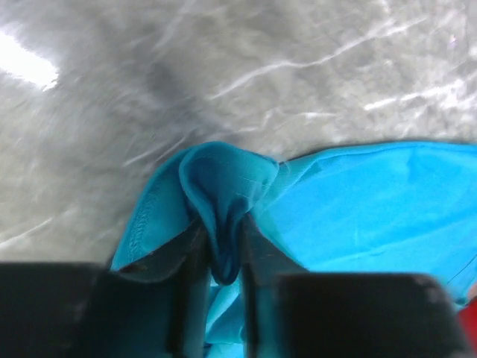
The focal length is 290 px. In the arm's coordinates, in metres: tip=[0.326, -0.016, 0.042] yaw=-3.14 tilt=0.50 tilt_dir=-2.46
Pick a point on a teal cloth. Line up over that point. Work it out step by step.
Teal cloth: pixel (391, 206)
Going straight down, the gripper lands at: (207, 183)
Gap right in the picture ≈ 0.165 m
Gap up in the picture ≈ -0.061 m
Picture right, in the arm's axes = (cos(yaw), sin(yaw)) = (cos(-3.14), sin(-3.14)) = (-1.000, -0.002)
Picture up, in the arm's axes = (-sin(yaw), cos(yaw)) = (0.002, -1.000)
Move = gap right · picture right + gap up · picture up = 0.165 · (-1.000, -0.002) + (-0.061) · (0.002, -1.000) = (-0.165, 0.061) m
Target = tip + move = (0.326, -0.016) + (-0.165, 0.061) = (0.161, 0.045) m
Length of the move = √((-0.165)² + 0.061²) = 0.176 m
Lined up already (within 0.02 m)? 0.176 ≥ 0.02, so no
